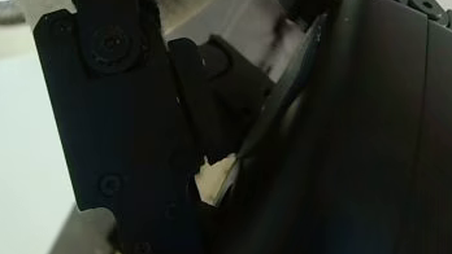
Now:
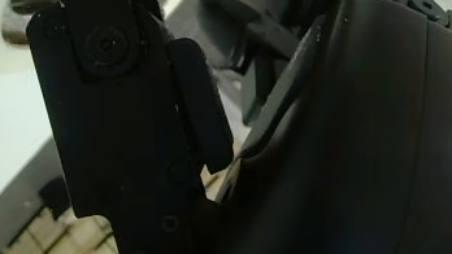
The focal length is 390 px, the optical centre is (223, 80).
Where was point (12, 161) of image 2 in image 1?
[61, 195]
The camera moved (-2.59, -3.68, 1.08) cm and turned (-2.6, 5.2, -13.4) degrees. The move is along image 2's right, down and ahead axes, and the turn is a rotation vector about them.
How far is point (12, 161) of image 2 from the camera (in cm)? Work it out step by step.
In image 1: (61, 195)
Lens distortion: small
Without the rotation = (61, 195) rotated by (2.6, -5.2, 13.4) degrees = (-1, 135)
Shift in y = 135 - 161 = -26 px
Pixels from centre = 135 - 80 = 55 px
Depth = (focal length · move down - pixels from centre · move ahead) / shift = (390 · (-3.68) - 55 · 1.08) / (-26) = (-1435.2 - 59.4) / (-26) = -1494.6 / (-26) = 57.5 cm
